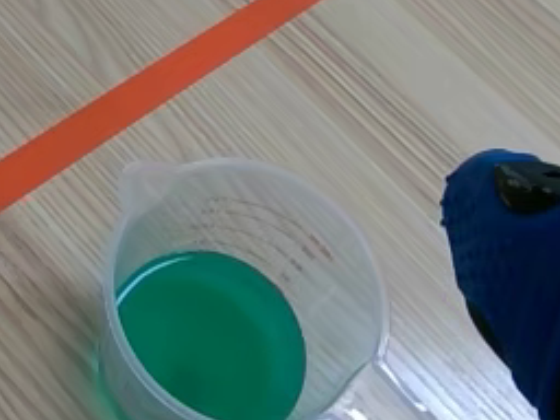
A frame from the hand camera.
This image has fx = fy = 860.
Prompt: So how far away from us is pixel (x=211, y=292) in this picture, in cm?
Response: about 33.5 cm

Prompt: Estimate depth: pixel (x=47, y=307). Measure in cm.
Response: about 33.6 cm

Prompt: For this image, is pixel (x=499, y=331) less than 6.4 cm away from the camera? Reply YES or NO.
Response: NO

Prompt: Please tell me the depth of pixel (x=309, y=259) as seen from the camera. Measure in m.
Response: about 0.313 m

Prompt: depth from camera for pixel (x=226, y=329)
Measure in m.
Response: about 0.333 m

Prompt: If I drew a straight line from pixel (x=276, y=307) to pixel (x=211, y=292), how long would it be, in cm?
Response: about 2.6 cm

